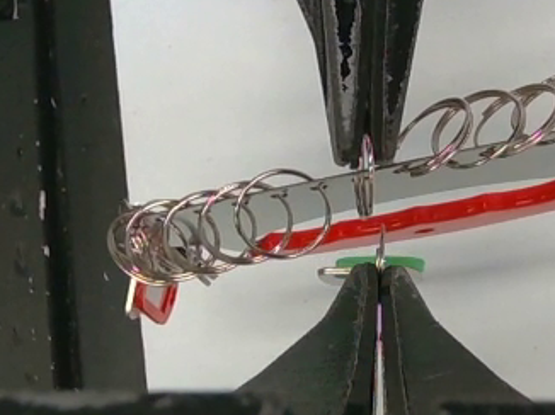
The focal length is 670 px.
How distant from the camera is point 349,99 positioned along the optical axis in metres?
0.132

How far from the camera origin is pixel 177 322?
35.4cm

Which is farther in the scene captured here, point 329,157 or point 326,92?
point 329,157

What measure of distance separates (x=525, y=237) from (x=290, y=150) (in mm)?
140

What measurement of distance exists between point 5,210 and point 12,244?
1.9cm

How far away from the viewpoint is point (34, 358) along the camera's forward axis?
0.348 meters

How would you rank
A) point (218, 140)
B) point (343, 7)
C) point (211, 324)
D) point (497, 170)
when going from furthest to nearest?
1. point (218, 140)
2. point (211, 324)
3. point (497, 170)
4. point (343, 7)

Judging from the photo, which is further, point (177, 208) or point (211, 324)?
point (211, 324)

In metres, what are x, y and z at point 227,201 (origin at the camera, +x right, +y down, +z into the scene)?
(-0.011, -0.001, 0.163)

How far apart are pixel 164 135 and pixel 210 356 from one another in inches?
4.83

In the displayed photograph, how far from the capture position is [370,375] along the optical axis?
87mm

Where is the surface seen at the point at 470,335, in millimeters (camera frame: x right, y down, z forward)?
(103, 69, 344)

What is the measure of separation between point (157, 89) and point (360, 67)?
10.84 inches

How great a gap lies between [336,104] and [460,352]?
0.060 m

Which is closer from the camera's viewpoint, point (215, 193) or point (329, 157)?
point (215, 193)

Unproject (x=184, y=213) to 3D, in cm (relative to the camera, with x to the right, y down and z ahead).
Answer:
(-2.2, 0.1, 16.7)

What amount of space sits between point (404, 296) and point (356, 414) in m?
0.050

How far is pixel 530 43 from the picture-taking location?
0.386 meters

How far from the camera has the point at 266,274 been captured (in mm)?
357

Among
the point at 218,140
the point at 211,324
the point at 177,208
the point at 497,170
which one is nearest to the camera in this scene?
the point at 497,170

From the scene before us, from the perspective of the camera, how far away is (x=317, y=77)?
0.385 m

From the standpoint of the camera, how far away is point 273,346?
348 mm

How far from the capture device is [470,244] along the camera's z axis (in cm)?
35.5
